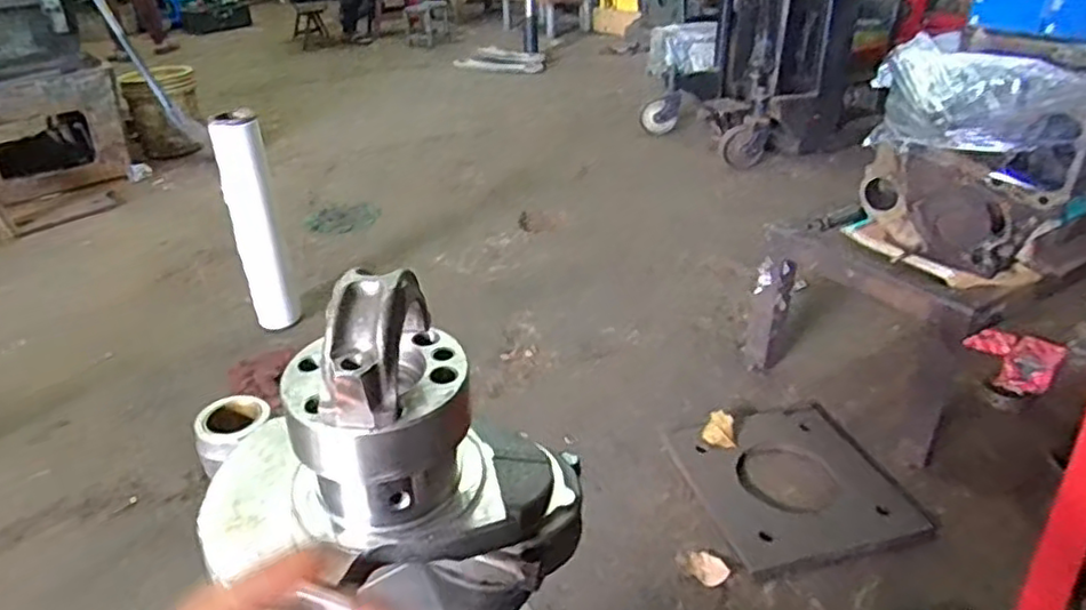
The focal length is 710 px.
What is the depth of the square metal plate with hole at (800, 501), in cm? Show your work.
Opposite edges: (666, 436), (935, 532)
Physical span ≈ 47.5 cm
Apparent span = √((935 − 666)² + (532 − 436)²) = 286 px
Distance from the camera = focal length × physical span ÷ apparent span = 710 × 47.5 ÷ 286 = 117.9 cm
